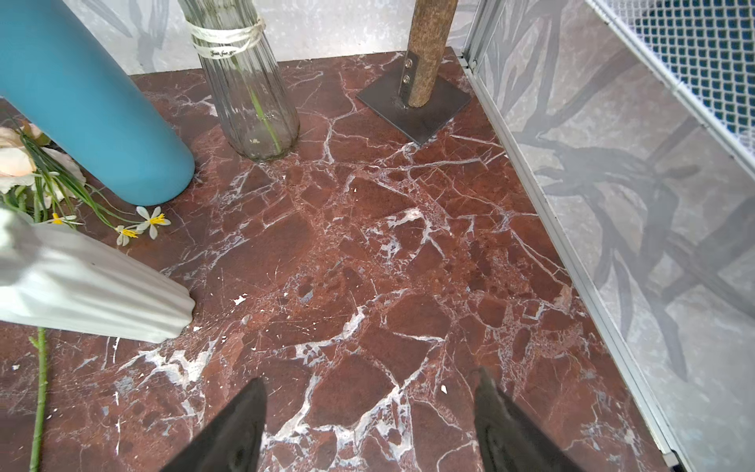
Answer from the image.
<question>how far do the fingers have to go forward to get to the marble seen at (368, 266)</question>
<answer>22 centimetres.</answer>
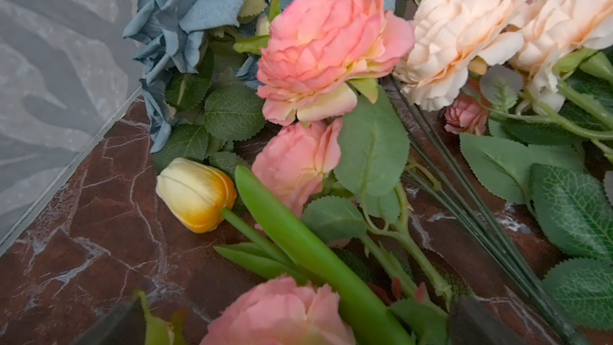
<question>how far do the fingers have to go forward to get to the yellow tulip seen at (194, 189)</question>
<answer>7 centimetres.</answer>
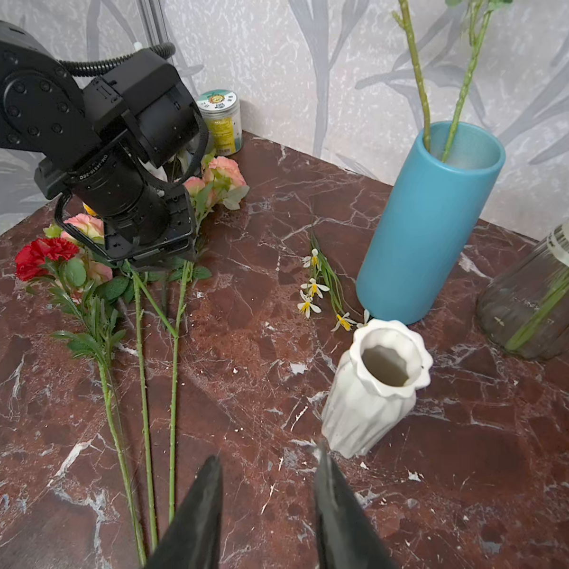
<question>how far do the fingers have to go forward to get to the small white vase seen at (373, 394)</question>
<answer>10 centimetres.</answer>
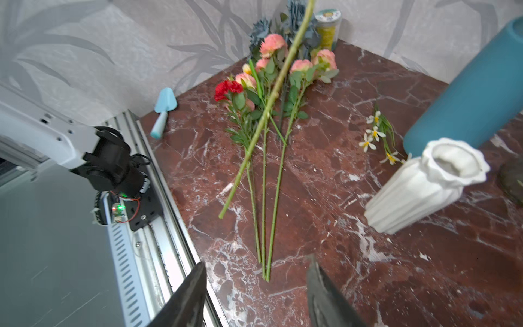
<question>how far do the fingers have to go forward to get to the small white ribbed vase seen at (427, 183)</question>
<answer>11 centimetres.</answer>
